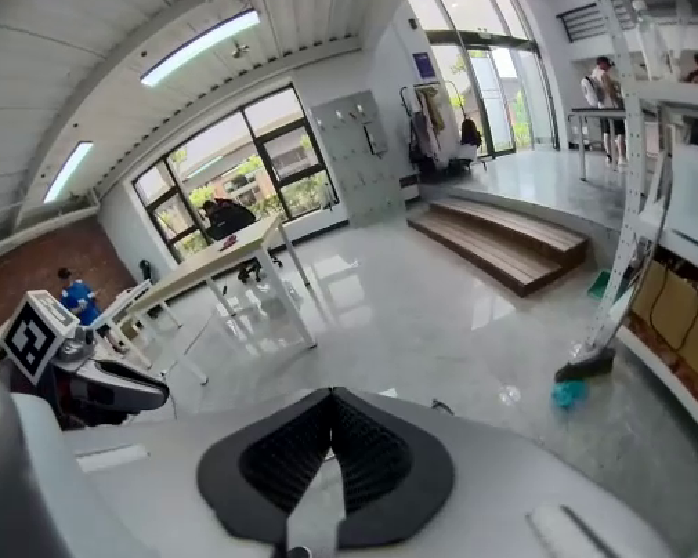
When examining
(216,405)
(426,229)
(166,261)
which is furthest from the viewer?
(166,261)

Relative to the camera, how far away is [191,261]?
1203mm

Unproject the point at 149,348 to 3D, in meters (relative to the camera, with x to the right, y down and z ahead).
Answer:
(-2.566, 0.886, 1.954)

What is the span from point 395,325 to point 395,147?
296.3 cm

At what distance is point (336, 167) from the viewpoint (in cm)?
270.8

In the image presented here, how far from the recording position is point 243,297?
7.614 ft

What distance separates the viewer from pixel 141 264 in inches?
110.92

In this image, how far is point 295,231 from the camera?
3.462 meters

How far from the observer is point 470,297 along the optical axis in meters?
1.172

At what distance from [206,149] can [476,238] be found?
4133 millimetres

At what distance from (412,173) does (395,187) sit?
0.583 meters

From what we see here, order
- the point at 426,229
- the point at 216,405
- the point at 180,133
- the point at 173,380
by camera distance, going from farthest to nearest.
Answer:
the point at 180,133 → the point at 426,229 → the point at 173,380 → the point at 216,405

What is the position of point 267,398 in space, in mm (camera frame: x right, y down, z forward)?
(-436, 647, 981)

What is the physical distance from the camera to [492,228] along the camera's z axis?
149.7 cm

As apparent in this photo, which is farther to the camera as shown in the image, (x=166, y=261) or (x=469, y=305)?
(x=166, y=261)

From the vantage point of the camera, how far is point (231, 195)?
3.260m

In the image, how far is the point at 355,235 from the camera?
286.7 cm

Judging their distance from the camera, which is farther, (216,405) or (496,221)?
(496,221)

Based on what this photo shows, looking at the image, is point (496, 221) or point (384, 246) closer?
point (496, 221)

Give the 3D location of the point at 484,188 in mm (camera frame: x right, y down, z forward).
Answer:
(1452, -973, 1955)

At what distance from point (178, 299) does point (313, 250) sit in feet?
9.878

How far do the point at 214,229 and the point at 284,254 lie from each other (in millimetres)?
1193

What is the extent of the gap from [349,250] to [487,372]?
6.348 ft
